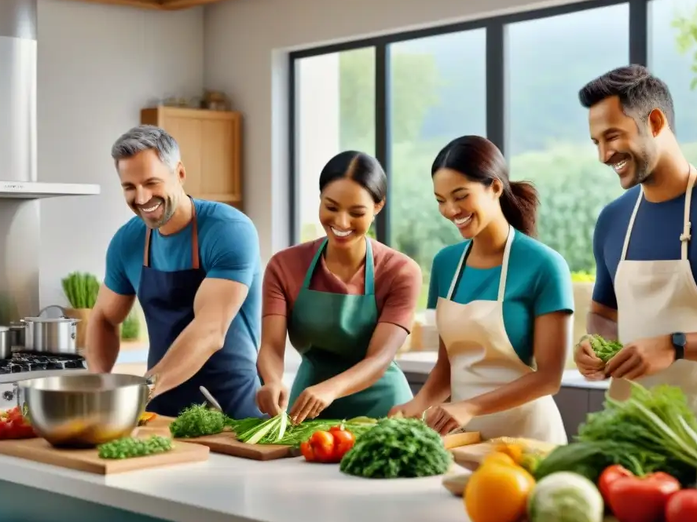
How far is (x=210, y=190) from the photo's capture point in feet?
21.5

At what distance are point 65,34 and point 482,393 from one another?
13.8 ft

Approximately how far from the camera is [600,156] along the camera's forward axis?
2776mm

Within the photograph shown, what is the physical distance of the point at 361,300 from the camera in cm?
313

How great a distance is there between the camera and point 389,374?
3.22m

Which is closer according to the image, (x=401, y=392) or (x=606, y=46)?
(x=401, y=392)

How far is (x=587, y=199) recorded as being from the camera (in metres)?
5.28

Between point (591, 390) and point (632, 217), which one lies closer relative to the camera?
point (632, 217)

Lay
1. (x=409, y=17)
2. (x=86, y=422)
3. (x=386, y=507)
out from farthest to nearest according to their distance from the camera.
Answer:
1. (x=409, y=17)
2. (x=86, y=422)
3. (x=386, y=507)

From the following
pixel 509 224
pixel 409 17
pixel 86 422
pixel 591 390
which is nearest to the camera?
pixel 86 422

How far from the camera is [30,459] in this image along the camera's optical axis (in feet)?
8.36

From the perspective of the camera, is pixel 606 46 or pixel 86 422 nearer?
pixel 86 422

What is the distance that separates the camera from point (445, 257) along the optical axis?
306 centimetres

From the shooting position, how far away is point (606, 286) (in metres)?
3.13

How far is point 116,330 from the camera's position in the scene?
3.69 meters

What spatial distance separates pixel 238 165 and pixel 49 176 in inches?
44.1

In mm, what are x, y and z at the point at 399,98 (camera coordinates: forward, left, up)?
(6074, -278, 885)

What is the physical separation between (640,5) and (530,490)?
11.6 ft

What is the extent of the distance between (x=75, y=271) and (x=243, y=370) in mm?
2984

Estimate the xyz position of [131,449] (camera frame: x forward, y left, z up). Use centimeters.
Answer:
(243, 47, -41)

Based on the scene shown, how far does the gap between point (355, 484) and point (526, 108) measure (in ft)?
11.6

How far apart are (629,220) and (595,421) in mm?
1087

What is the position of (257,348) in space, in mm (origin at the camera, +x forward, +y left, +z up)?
(3670, 300, -289)
